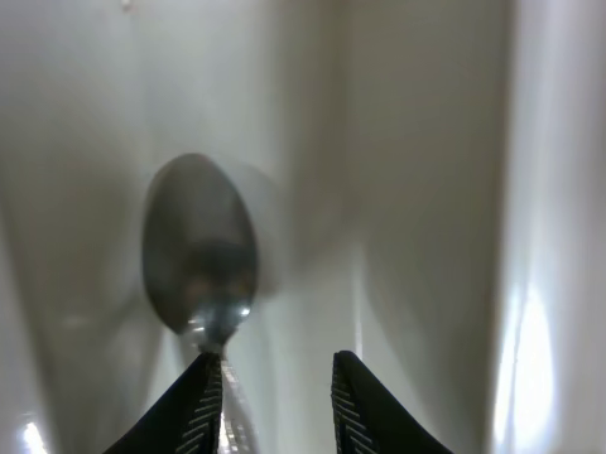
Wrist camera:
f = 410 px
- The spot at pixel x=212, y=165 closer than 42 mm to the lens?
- No
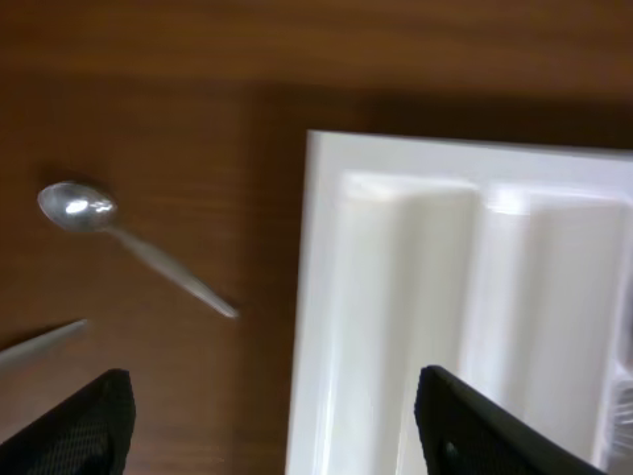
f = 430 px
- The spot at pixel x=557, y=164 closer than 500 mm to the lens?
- Yes
